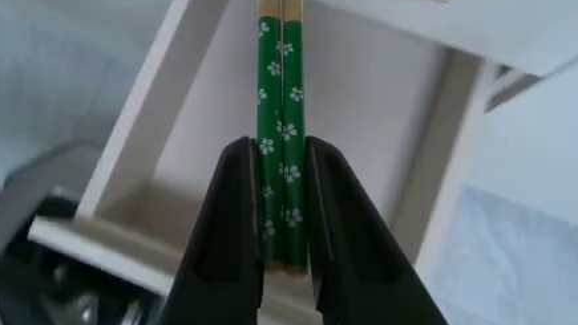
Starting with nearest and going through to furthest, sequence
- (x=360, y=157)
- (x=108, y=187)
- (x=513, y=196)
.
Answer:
(x=108, y=187), (x=360, y=157), (x=513, y=196)

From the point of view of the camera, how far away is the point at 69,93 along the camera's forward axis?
3.104 feet

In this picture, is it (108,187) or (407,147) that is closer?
(108,187)

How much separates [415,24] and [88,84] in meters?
0.787

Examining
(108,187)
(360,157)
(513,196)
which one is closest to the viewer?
(108,187)

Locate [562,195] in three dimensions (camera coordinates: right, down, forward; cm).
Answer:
(44.2, 5.4, 74.7)

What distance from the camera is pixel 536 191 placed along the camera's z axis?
772 mm

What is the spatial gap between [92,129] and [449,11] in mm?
803

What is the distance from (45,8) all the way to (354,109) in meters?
0.560

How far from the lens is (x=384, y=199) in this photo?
58.6cm

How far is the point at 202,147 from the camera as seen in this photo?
588 mm

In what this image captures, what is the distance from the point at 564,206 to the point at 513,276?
19.3 cm

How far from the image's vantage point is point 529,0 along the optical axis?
332mm

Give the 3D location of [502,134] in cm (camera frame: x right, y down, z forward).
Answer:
(27.6, -3.6, 59.2)

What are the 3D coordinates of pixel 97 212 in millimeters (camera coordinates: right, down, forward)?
(-202, 54, 443)

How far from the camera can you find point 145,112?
0.468 metres

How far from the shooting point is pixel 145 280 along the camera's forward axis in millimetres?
386

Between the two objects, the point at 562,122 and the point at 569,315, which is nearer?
the point at 562,122

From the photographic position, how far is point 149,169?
0.552 m

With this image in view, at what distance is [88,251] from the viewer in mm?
388

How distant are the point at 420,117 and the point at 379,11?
0.234 meters

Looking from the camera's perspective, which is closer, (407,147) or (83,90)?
(407,147)

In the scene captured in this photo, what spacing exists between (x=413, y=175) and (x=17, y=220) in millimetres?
627
